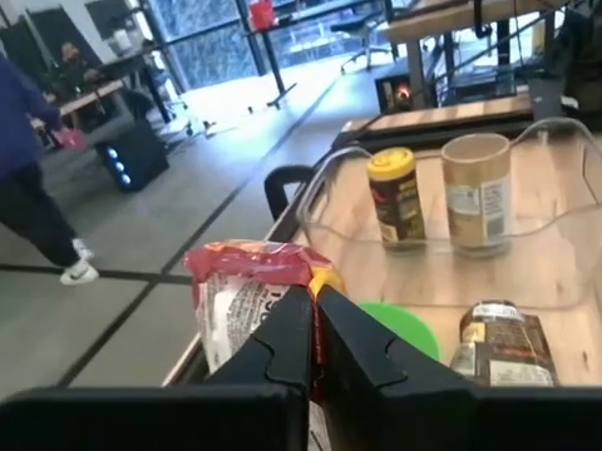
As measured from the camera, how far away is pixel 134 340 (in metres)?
1.880

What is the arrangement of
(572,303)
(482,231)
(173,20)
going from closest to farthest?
(572,303) < (482,231) < (173,20)

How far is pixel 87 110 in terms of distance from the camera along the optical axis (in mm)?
3569

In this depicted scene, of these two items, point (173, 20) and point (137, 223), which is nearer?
point (137, 223)

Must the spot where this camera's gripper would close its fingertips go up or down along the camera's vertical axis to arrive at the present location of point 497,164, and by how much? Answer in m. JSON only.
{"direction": "up", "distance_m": 0.075}

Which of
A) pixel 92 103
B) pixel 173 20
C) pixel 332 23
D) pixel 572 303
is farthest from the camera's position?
pixel 173 20

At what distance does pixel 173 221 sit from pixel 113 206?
0.979 meters

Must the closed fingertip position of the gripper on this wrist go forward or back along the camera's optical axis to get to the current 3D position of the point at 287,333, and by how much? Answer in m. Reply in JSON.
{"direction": "back", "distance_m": 0.034}

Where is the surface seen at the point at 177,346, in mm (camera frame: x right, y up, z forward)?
(-550, -537, 1765)

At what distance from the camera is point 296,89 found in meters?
4.759

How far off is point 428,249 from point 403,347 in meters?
0.412

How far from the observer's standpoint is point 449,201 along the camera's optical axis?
41.8 cm

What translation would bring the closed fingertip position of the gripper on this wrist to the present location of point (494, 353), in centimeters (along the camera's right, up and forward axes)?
(14.1, -7.6, 20.1)

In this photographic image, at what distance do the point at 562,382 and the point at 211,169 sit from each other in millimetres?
3429

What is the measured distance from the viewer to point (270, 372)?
0.200 ft

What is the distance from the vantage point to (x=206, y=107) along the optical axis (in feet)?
16.113

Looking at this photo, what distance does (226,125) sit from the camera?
14.960 feet

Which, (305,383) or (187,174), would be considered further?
(187,174)

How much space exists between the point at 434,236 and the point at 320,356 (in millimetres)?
421

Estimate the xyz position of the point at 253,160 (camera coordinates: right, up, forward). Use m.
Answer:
(-0.398, 0.540, 3.391)

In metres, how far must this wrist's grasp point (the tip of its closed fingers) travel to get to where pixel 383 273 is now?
0.357

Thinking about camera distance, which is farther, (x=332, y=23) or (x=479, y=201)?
(x=332, y=23)

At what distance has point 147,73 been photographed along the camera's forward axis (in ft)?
14.704

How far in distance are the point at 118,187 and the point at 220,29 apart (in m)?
2.245

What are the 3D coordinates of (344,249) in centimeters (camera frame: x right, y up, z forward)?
(5.3, -3.1, 51.3)

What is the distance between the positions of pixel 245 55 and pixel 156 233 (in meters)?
2.885

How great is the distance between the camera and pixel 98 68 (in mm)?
3773
